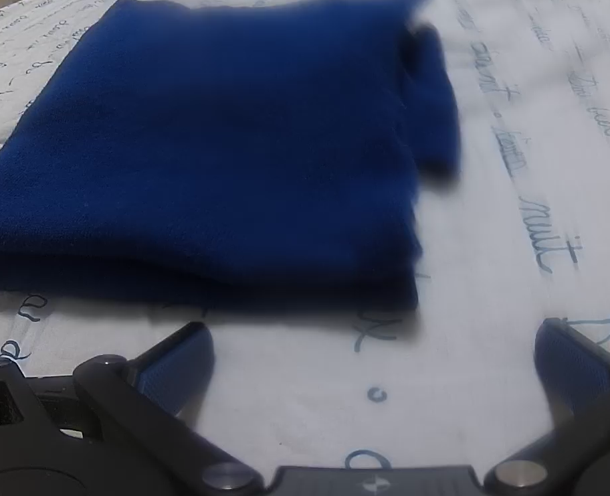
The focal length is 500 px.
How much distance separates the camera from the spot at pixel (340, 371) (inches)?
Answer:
approximately 5.8 in
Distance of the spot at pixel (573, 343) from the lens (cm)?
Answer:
approximately 10.1 cm
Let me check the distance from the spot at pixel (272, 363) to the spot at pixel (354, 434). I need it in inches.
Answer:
approximately 1.4 in
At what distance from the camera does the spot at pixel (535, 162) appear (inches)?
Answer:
approximately 8.6 in
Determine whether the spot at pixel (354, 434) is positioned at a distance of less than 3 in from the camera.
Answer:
no
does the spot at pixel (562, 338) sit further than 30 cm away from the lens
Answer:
no
